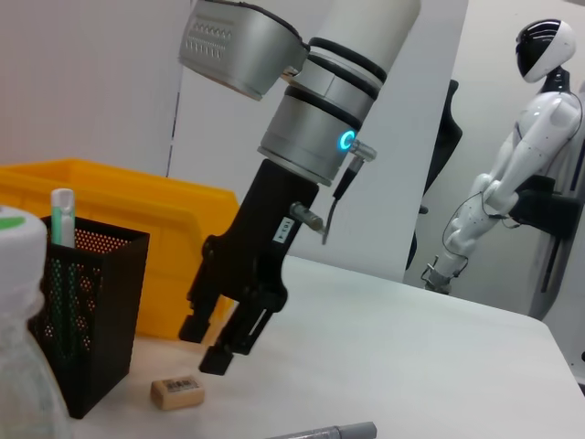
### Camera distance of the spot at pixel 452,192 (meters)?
2.404 m

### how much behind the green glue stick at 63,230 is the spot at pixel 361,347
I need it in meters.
0.167 m

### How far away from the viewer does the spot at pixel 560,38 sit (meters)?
1.808 m

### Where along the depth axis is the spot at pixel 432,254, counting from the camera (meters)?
2.463 m

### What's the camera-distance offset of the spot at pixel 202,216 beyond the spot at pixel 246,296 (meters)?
0.215 m

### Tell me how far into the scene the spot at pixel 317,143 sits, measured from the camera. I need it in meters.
0.342 m

